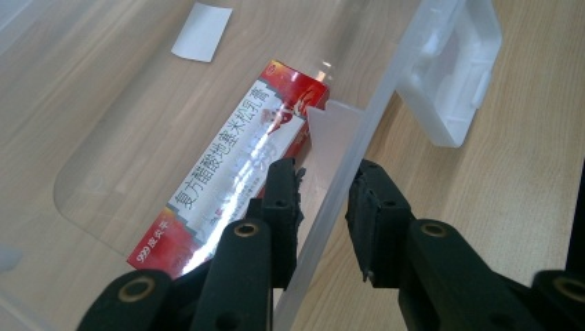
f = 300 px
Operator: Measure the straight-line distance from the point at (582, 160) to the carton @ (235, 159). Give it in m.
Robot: ~0.210 m.
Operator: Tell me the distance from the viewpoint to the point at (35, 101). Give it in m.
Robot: ~0.226 m.
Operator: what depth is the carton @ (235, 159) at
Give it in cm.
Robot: ~17.8 cm.
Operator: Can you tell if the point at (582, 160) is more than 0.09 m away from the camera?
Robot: Yes.
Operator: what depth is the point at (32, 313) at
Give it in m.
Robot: ~0.177 m.
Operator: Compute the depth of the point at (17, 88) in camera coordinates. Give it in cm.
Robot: ~23.2 cm.
